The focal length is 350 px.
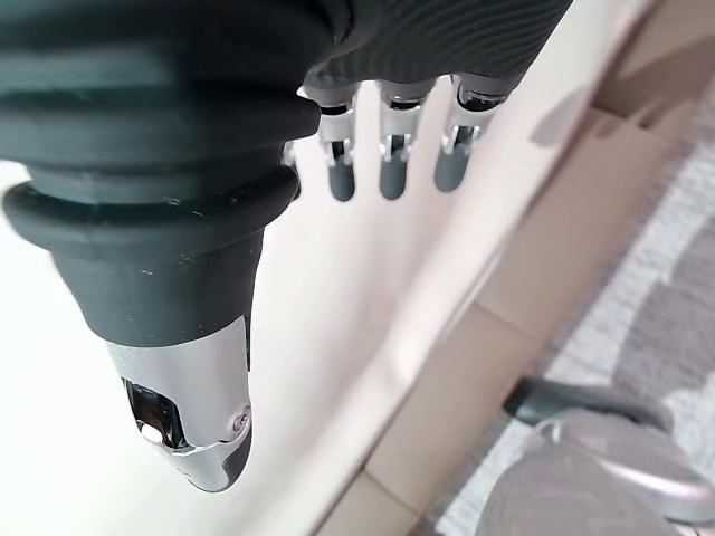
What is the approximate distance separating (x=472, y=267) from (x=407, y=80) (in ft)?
0.797

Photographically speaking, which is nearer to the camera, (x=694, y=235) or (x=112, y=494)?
(x=112, y=494)

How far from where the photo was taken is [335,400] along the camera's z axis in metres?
0.306

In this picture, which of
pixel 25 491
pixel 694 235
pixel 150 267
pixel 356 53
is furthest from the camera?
pixel 694 235

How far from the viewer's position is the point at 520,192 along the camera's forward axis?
0.311m

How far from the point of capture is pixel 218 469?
0.079 meters

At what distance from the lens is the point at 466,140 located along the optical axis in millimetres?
164

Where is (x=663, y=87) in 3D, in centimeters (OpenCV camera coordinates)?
(31.1, -19.1, 33.7)

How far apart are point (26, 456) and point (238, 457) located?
0.246 m

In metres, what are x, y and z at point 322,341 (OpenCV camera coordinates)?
(-0.015, 0.043, 0.271)

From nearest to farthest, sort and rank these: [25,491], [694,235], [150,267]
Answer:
1. [150,267]
2. [25,491]
3. [694,235]

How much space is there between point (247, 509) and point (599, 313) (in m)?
0.542

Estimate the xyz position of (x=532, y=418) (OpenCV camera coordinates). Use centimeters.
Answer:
(28.5, 19.8, 52.9)

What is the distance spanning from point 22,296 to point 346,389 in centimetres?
23.3

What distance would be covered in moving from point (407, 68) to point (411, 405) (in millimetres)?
328

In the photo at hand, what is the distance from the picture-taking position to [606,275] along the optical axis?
1.754 ft

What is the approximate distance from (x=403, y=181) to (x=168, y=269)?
6.09 inches

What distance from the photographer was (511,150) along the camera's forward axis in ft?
0.944

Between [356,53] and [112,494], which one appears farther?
[112,494]

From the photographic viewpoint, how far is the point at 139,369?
0.060 m

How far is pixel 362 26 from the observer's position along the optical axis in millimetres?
70

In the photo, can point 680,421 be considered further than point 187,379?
Yes

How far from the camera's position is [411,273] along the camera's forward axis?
0.298m
